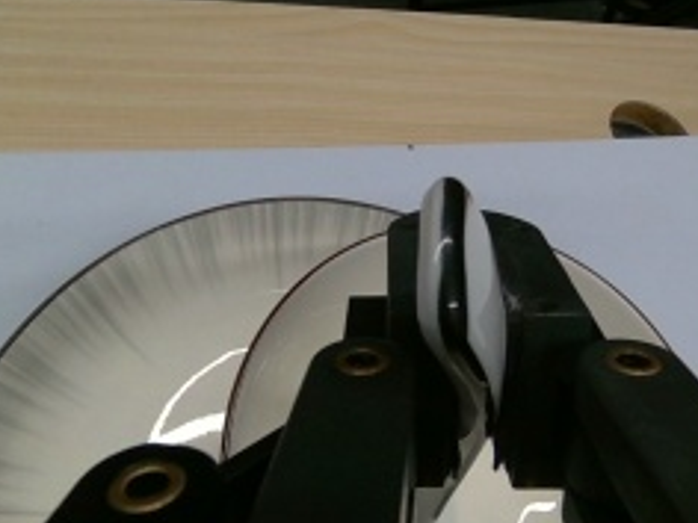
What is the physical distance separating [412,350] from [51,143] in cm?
22.1

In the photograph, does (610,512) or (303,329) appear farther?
(303,329)

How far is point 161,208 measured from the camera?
9.15 inches

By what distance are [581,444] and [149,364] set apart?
146mm

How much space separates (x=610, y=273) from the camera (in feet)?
0.82

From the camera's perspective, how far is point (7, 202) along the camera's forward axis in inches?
8.79

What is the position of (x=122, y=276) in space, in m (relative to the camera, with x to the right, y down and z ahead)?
(-0.063, 0.004, 0.189)

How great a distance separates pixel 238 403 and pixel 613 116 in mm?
290

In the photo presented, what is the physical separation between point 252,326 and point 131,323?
0.04 m

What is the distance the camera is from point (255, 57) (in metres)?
0.30

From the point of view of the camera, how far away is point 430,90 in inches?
12.47

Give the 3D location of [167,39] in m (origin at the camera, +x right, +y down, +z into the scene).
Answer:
(-0.081, -0.099, 0.298)

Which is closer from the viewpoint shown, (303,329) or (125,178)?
(303,329)

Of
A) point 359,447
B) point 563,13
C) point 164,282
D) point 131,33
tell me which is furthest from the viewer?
point 563,13

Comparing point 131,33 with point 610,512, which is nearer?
point 610,512

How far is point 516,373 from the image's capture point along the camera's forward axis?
0.08 meters

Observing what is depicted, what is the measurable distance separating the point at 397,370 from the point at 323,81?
0.25m

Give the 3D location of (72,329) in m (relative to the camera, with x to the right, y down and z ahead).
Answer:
(-0.074, 0.019, 0.182)

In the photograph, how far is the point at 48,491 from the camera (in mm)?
173

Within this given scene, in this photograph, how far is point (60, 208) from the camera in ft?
0.74

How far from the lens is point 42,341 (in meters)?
0.18

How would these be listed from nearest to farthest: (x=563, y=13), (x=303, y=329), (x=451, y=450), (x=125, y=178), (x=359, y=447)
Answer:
1. (x=359, y=447)
2. (x=451, y=450)
3. (x=303, y=329)
4. (x=125, y=178)
5. (x=563, y=13)

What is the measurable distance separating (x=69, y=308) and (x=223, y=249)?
4.6cm
